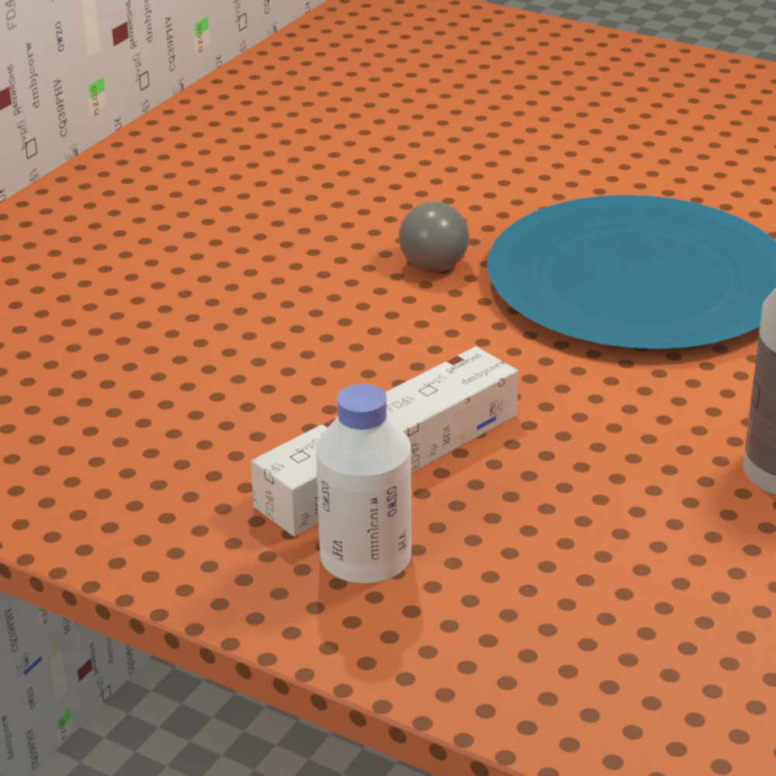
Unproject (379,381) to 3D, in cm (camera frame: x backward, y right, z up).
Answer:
(-129.6, -0.6, 0.5)

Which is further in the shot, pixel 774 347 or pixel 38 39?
pixel 38 39

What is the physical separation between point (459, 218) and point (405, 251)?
0.050 metres

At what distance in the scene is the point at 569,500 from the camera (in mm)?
1175

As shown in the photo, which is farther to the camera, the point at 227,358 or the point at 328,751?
the point at 328,751

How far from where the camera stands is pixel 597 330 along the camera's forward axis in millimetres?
1327

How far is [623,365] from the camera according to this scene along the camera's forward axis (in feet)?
4.295

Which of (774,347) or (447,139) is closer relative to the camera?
(774,347)

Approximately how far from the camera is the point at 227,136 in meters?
1.638

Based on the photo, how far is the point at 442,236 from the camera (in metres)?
1.389

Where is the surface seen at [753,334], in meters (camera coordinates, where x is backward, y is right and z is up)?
(-1.342, 0.278, 0.040)

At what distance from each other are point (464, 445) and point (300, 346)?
0.577 ft

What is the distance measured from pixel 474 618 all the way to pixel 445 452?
0.170 meters

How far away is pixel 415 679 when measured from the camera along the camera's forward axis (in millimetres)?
1035

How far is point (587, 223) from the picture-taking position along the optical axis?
1.470 m

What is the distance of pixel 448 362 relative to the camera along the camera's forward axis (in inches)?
48.98

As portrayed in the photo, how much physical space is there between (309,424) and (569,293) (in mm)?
261
